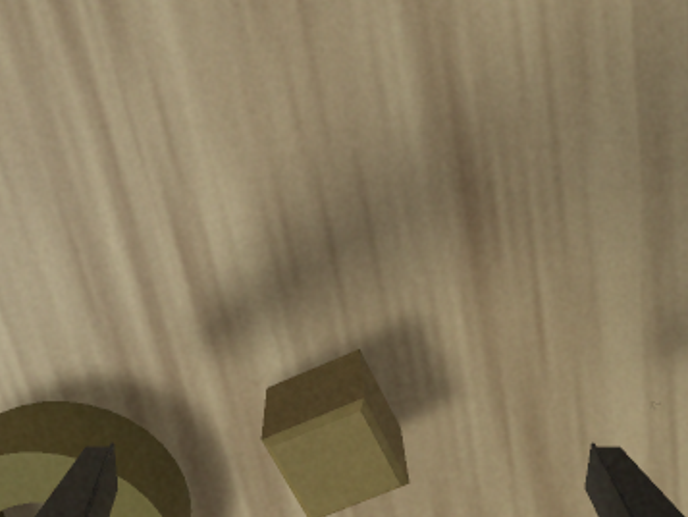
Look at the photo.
Input: Say the depth of the block at (334, 436).
Output: 6.8 inches
Input: Say the depth of the surface at (681, 294).
Output: 7.3 inches
Input: Say the depth of the surface at (557, 31).
Output: 6.5 inches
Input: Say the depth of the surface at (665, 139).
Output: 6.8 inches
Input: Say the depth of the surface at (290, 45).
Output: 6.4 inches
Input: Say the depth of the surface at (604, 425).
Output: 7.8 inches
Input: distance from camera to the surface at (120, 232)?
Output: 7.0 inches
